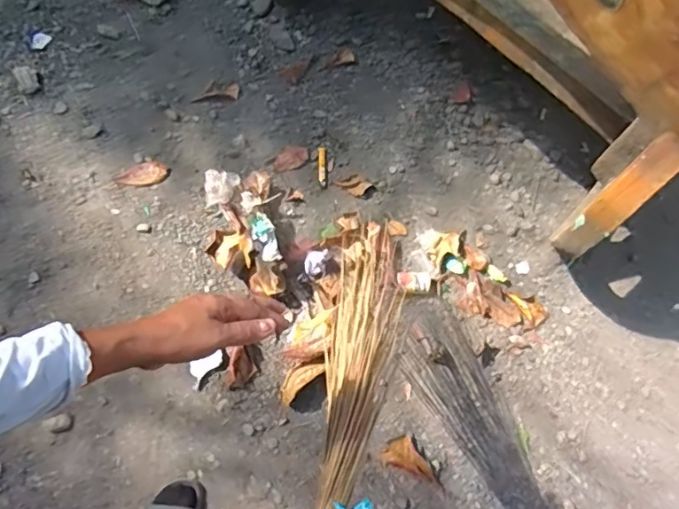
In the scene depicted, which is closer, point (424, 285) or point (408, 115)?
point (424, 285)

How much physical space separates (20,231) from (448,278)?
1097 mm

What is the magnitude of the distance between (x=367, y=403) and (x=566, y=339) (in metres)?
0.815

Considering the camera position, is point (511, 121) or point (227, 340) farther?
point (511, 121)

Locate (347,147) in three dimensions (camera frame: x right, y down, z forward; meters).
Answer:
(0.021, -0.304, 1.515)

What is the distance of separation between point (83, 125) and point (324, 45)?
28.57 inches

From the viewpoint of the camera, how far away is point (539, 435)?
4.115 ft

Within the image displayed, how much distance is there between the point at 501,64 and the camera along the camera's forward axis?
157.5 centimetres

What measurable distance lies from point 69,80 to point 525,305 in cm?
141.5

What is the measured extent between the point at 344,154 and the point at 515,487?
945mm

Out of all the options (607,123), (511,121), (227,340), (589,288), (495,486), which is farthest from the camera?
(511,121)

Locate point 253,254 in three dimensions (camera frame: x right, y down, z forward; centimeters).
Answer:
(-21.4, 0.1, 131.6)

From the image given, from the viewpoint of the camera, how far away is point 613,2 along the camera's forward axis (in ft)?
2.708

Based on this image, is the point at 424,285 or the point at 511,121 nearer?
the point at 424,285

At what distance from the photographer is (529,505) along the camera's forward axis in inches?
46.96

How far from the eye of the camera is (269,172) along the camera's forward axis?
1.455m

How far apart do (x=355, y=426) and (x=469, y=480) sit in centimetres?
67.1

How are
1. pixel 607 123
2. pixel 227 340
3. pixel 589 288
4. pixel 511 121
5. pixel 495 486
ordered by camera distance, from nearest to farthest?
1. pixel 227 340
2. pixel 607 123
3. pixel 495 486
4. pixel 589 288
5. pixel 511 121

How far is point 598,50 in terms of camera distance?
0.915 meters

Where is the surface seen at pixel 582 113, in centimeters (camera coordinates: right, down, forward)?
(51.2, -29.7, 112.0)

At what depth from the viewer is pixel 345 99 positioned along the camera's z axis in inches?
60.87

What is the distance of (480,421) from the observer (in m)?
1.258

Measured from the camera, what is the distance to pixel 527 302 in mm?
1353
